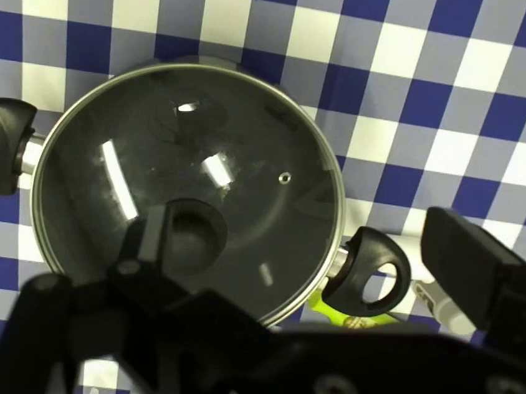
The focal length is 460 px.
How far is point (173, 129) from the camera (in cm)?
42.3
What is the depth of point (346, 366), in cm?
8.4
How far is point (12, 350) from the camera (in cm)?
8.7
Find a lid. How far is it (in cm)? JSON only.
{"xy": [185, 136], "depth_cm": 42.6}
